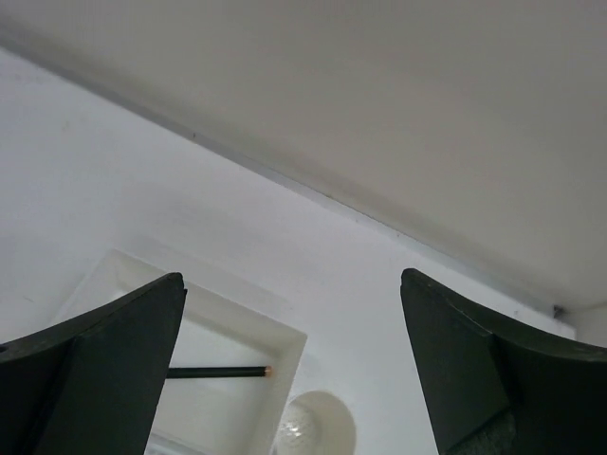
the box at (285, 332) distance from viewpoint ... 362 mm
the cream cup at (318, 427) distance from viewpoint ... 404 mm
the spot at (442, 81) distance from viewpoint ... 367 mm
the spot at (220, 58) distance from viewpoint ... 432 mm
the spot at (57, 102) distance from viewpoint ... 492 mm
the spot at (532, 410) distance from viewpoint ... 63 mm
